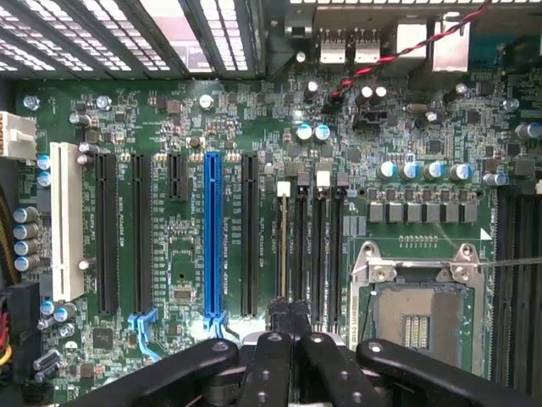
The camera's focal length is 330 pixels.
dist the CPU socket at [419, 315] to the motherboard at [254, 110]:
15cm
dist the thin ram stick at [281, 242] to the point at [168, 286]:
7cm
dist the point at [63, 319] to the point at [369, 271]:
18cm
